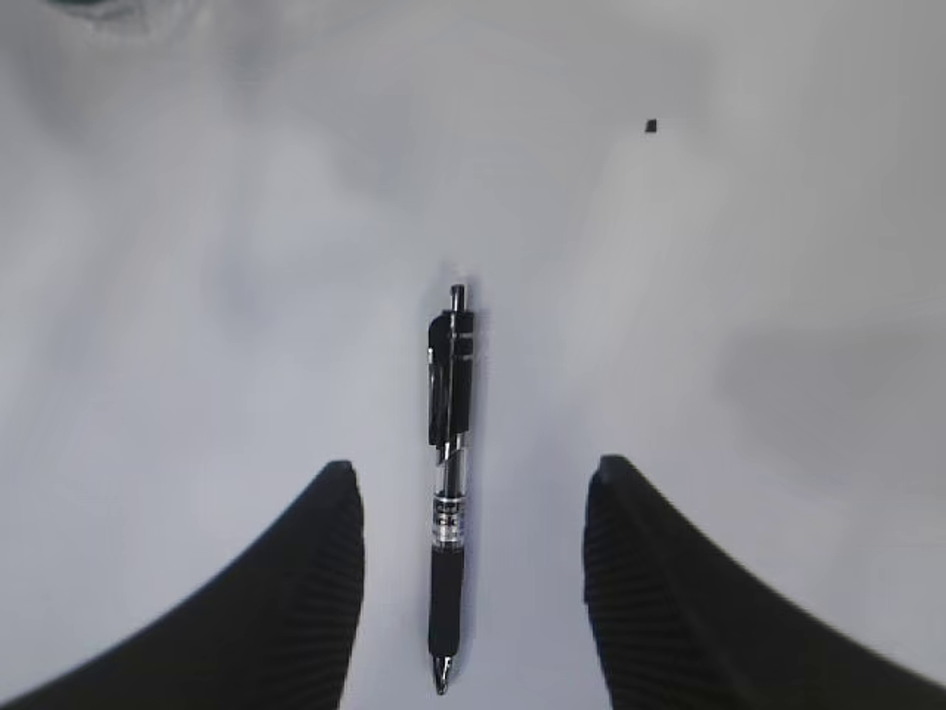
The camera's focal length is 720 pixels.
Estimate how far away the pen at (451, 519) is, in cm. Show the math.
True size ≈ 13.9 cm
Edge pixels: (451, 286), (451, 670)
Size in the image = 670 − 286 = 384 px
Depth = focal length × true size ÷ size in the image = 720 × 13.9 ÷ 384 = 26.1 cm
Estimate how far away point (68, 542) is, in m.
0.269
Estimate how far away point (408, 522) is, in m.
0.262
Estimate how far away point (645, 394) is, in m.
0.255
